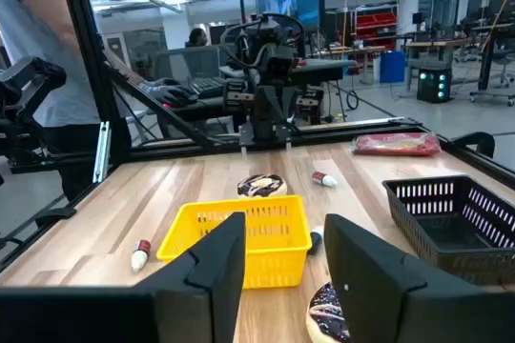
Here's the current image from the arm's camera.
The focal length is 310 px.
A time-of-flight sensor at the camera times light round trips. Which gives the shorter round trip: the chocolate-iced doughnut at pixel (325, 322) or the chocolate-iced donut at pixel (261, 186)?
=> The chocolate-iced doughnut
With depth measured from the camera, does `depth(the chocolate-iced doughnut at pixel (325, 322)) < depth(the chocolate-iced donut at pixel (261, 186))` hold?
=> Yes
